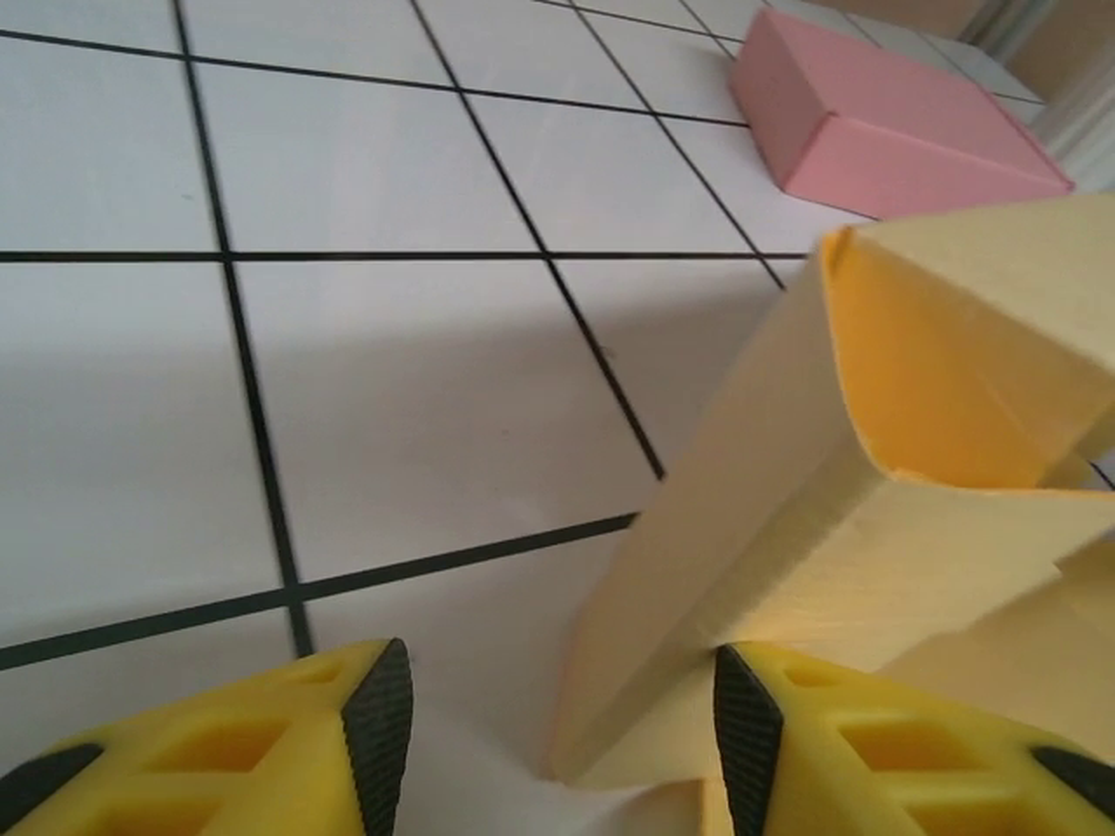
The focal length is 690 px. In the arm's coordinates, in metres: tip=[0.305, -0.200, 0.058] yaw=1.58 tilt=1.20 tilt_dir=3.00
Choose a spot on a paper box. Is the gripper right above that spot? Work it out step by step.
Paper box: at (858, 504)
Where the gripper would land: (468, 768)
Error right in the picture ≈ 0.015 m
Error up in the picture ≈ 0.004 m
Picture right, in the arm's axes = (cos(yaw), sin(yaw)) = (cos(1.58), sin(1.58)) = (-0.009, 1.000)
Picture up, in the arm's axes = (-sin(yaw), cos(yaw)) = (-1.000, -0.009)
Move = error right · picture right + error up · picture up = 0.015 · (-0.009, 1.000) + 0.004 · (-1.000, -0.009) = (-0.004, 0.015) m
Target = tip + move = (0.305, -0.200) + (-0.004, 0.015) = (0.301, -0.185) m
Distance to move = √((-0.004)² + 0.015²) = 0.016 m
Lined up (within 0.02 m)? 0.016 < 0.02, so yes
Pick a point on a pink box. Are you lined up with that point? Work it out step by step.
Pink box: at (868, 131)
Where the gripper would land: (468, 768)
Error right in the picture ≈ 0.147 m
Error up in the picture ≈ 0.261 m
Picture right, in the arm's axes = (cos(yaw), sin(yaw)) = (cos(1.58), sin(1.58)) = (-0.009, 1.000)
Picture up, in the arm's axes = (-sin(yaw), cos(yaw)) = (-1.000, -0.009)
Move = error right · picture right + error up · picture up = 0.147 · (-0.009, 1.000) + 0.261 · (-1.000, -0.009) = (-0.262, 0.145) m
Target = tip + move = (0.305, -0.200) + (-0.262, 0.145) = (0.043, -0.055) m
Distance to move = √((-0.262)² + 0.145²) = 0.299 m
Lined up (within 0.02 m)? 0.299 ≥ 0.02, so no
